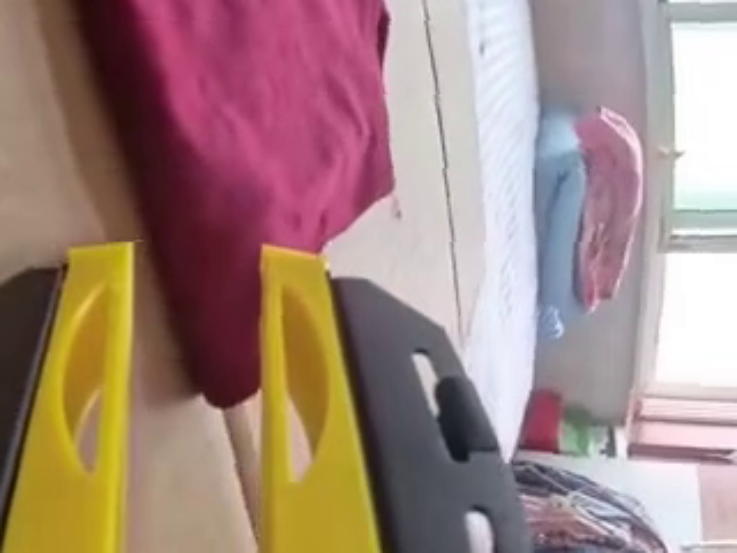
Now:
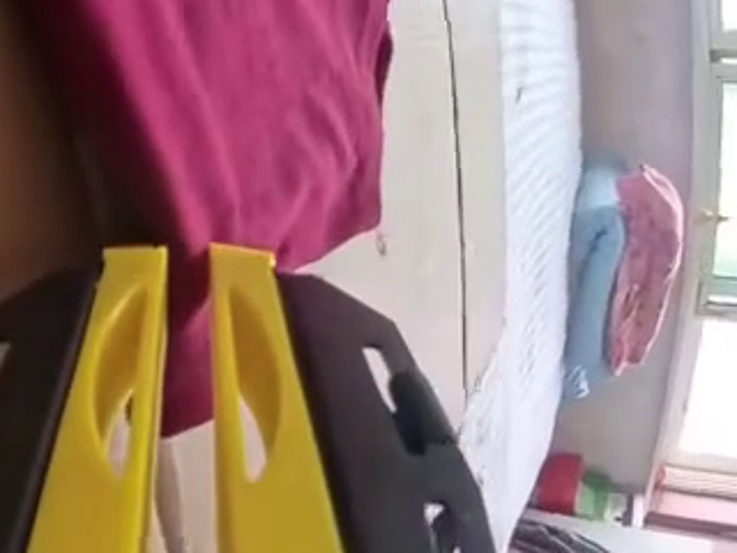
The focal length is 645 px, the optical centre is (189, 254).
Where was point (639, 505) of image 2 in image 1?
[620, 436]
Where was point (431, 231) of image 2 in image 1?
[423, 191]
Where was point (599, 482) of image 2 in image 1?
[580, 417]
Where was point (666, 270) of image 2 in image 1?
[630, 208]
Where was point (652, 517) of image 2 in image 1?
[635, 447]
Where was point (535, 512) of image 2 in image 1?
[524, 452]
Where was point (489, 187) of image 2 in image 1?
[465, 143]
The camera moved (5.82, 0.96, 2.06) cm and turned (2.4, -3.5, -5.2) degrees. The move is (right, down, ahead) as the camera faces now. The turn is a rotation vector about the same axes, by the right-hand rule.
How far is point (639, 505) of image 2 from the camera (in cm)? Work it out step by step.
Same point in image 1: (620, 436)
Lens distortion: too large to triangulate
Depth ~ 307.4 cm
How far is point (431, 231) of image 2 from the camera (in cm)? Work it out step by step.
Same point in image 1: (423, 191)
Lens distortion: too large to triangulate
Depth ~ 78.5 cm
